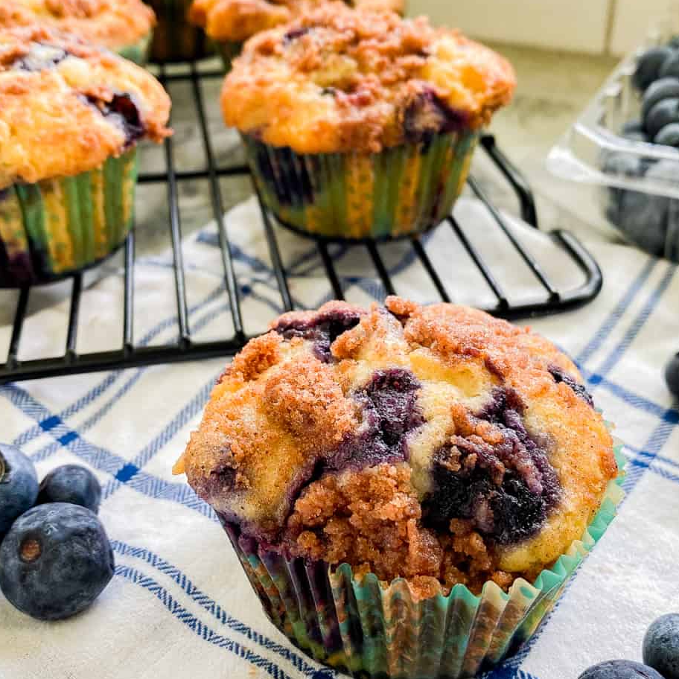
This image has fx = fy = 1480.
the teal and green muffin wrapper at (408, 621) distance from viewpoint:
25 centimeters
